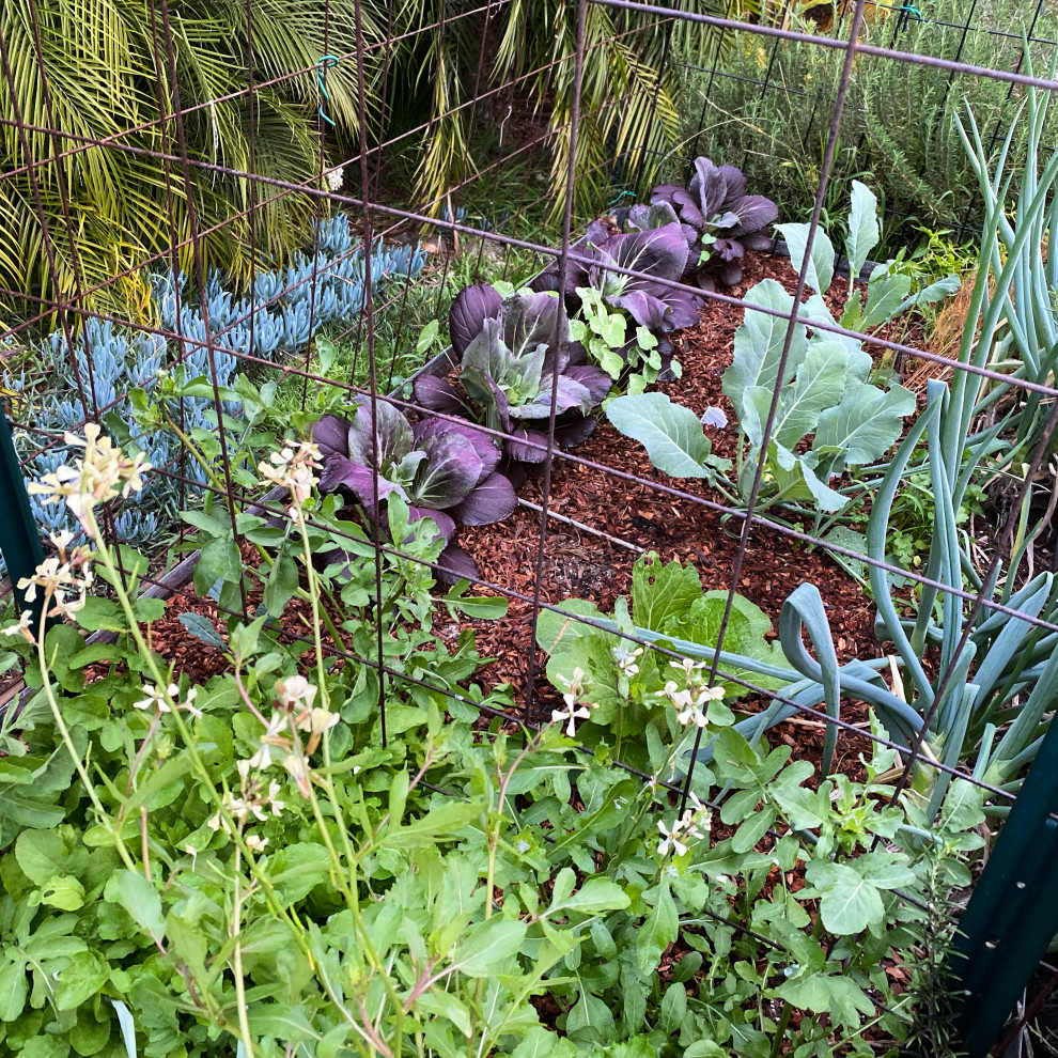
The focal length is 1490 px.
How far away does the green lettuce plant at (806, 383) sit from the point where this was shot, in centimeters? About 183.6 cm.
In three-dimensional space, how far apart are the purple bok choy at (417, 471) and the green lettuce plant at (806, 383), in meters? They're about 0.491 m apart.
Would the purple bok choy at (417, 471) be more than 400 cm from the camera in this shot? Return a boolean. false
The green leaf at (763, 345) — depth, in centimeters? I'd estimate 188.7 cm.
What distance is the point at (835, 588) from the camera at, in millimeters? I'd estimate 1880 mm.
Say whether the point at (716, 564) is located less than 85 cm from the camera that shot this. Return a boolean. false
